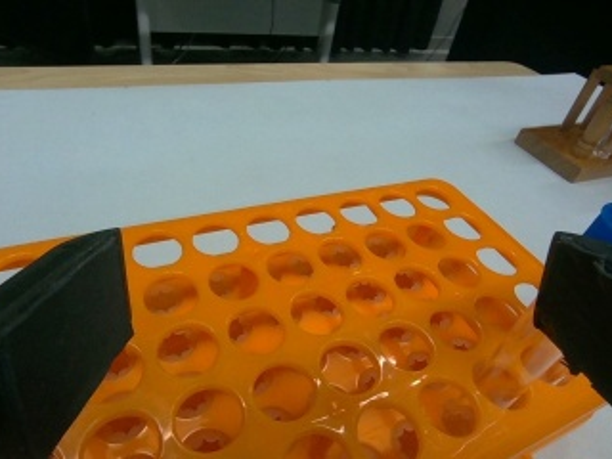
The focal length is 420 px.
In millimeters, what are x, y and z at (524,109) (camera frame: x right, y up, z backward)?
(241, 132, -464)

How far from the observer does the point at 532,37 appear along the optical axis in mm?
1207

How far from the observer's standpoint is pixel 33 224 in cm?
21.9

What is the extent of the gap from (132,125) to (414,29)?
2575mm

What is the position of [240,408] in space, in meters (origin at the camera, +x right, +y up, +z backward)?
(-0.019, -0.051, -0.117)

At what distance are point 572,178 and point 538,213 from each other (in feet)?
0.242

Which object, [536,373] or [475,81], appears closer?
[536,373]

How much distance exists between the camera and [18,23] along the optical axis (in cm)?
151.3

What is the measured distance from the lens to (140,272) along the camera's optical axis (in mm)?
146

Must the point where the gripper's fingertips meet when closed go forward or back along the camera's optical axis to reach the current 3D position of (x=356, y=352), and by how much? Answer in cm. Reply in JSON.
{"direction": "forward", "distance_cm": 2.6}

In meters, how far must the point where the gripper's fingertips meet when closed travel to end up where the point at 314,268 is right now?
0.048

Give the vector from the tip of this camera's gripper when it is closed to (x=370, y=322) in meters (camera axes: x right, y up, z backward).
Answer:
(0.016, -0.025, -0.032)

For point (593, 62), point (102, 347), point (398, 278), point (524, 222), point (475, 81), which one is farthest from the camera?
point (593, 62)

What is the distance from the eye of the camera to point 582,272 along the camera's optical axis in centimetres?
7.7

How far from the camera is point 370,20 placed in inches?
91.80

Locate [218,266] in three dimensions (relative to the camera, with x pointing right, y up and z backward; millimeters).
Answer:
(-33, -14, -154)

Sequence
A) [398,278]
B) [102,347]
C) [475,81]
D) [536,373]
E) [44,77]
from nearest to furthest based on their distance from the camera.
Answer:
[102,347]
[536,373]
[398,278]
[44,77]
[475,81]

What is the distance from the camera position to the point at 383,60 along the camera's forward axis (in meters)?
2.410

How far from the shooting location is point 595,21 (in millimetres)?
1045

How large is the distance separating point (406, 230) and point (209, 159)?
0.532 feet

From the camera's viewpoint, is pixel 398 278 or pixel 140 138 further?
pixel 140 138

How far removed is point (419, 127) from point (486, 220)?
20.7 centimetres

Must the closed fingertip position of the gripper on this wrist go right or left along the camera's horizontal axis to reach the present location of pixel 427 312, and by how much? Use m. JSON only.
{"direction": "right", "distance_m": 0.039}

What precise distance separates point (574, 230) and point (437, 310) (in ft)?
0.670

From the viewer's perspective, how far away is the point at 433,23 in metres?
2.528

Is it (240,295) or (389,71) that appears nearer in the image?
(240,295)

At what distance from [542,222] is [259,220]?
0.224m
